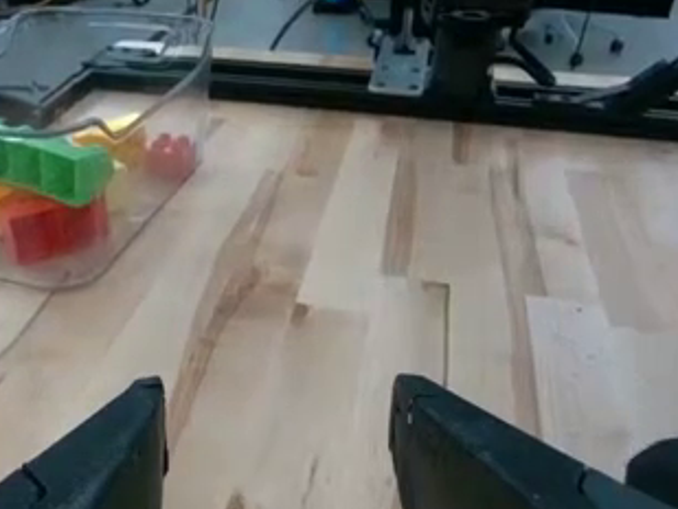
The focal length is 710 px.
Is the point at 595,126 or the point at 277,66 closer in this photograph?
the point at 595,126

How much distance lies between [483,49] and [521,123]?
0.08 meters

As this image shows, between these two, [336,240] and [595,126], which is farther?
[595,126]

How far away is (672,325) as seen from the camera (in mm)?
432

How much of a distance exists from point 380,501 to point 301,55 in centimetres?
58.7

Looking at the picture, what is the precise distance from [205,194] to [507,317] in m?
0.23

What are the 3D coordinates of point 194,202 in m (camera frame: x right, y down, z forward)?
(-0.107, -0.038, 0.513)

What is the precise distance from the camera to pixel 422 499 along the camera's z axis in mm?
94

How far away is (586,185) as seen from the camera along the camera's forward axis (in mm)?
583

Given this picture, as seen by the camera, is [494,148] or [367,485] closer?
[367,485]

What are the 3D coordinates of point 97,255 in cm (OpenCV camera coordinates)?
(-15.2, 0.0, 43.2)

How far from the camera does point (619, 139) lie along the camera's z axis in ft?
2.19

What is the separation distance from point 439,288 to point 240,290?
12.0 centimetres

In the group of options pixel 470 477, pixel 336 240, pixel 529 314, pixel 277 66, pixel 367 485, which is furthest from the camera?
pixel 277 66

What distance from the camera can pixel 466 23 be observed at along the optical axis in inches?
25.47

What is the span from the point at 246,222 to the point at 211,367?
0.508 ft

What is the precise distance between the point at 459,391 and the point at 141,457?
0.30m

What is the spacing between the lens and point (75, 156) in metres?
0.37

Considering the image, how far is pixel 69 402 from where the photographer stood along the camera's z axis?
0.33 meters

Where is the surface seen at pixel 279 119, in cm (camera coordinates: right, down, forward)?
(-5.7, -12.4, 66.2)

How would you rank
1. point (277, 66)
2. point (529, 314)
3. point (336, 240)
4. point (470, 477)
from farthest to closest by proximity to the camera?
point (277, 66) > point (336, 240) > point (529, 314) > point (470, 477)

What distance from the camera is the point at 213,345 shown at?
1.230ft

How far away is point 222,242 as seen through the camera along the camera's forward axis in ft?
1.54
